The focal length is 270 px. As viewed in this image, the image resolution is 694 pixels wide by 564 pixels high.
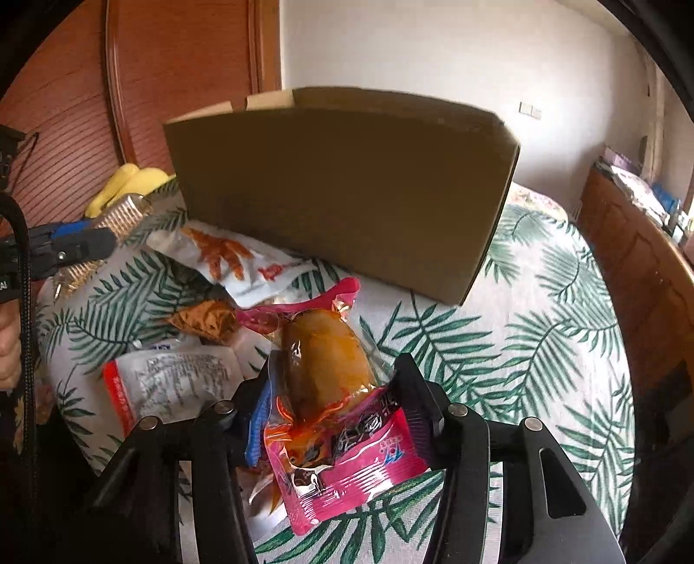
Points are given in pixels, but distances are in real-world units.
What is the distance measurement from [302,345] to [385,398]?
0.039 metres

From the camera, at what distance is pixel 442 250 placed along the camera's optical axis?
157mm

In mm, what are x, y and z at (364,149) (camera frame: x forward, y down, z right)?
(135, -77, 14)

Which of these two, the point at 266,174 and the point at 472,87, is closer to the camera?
the point at 266,174

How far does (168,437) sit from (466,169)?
0.168 metres

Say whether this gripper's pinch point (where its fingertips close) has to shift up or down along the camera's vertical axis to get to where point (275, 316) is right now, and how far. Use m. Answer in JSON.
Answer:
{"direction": "up", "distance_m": 0.024}

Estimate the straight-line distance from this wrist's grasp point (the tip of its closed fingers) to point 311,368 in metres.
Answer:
0.035

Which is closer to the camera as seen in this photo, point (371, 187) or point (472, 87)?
point (371, 187)

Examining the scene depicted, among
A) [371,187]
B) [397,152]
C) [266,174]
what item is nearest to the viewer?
[397,152]

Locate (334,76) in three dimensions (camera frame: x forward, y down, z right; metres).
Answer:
(1.558, -1.602, -0.035)

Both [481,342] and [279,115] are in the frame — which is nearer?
[279,115]

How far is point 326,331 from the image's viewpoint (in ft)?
0.348

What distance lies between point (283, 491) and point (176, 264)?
0.719 feet

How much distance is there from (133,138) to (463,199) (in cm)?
96.8

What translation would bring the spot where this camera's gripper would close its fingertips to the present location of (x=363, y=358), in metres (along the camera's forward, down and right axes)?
(-0.026, -0.009, 0.008)

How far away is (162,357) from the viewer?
12.1 cm

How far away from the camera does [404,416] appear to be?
0.309ft

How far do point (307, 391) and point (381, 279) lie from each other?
0.125m

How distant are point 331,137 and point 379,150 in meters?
0.029

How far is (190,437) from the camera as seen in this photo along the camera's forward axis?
0.064m

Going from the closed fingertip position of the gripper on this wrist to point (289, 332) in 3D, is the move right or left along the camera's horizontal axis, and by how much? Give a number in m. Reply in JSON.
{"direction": "left", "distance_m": 0.022}

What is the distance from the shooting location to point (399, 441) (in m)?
0.091

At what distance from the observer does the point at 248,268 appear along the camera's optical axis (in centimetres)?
18.1

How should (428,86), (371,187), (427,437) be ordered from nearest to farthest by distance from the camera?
(427,437) → (371,187) → (428,86)

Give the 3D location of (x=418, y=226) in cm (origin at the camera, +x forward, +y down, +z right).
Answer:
(15.4, -3.7, 4.8)

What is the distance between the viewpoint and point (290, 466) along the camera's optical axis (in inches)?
3.14

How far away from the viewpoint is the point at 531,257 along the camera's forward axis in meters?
0.227
